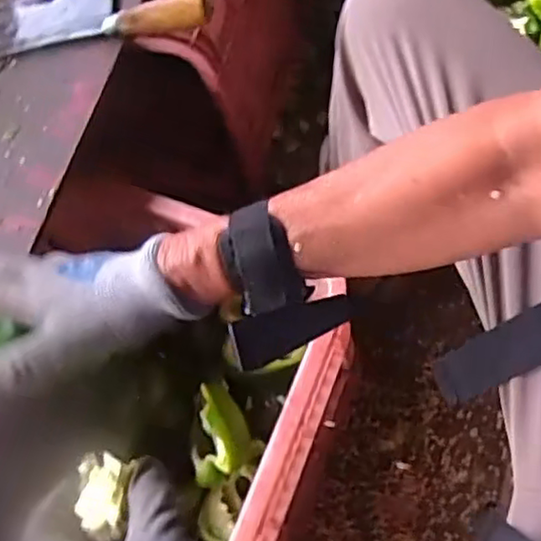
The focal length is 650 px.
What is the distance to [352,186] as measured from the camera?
1.128ft

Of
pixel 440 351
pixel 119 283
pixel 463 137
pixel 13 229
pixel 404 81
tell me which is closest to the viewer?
pixel 463 137

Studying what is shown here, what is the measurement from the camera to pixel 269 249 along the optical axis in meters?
0.35

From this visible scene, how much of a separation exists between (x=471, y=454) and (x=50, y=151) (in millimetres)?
567

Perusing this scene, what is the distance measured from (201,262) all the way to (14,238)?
0.28 meters

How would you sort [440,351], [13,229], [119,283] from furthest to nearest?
[440,351] → [13,229] → [119,283]

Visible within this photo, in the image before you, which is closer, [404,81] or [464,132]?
[464,132]

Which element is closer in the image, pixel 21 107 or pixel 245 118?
pixel 21 107

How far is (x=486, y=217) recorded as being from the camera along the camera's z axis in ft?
1.10

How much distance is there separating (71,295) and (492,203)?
0.23 metres

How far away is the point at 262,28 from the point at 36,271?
536mm

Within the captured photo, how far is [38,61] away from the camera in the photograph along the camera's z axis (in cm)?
64.3

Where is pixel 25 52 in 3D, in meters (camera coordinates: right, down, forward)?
(-0.243, -0.219, 0.648)

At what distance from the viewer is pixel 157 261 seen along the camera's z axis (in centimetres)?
36.7

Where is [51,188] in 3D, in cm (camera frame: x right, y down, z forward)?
(-19.2, -7.6, 59.1)

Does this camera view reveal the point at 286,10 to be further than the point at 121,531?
Yes

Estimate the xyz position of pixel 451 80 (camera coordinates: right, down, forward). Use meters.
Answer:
(0.137, -0.143, 0.467)

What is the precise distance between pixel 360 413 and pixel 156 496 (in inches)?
18.90

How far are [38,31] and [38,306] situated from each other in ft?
1.28

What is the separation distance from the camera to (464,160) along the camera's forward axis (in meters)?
0.32

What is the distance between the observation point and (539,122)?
0.983 ft

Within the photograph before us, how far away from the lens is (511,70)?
0.46m

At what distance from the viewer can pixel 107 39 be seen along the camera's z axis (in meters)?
0.63
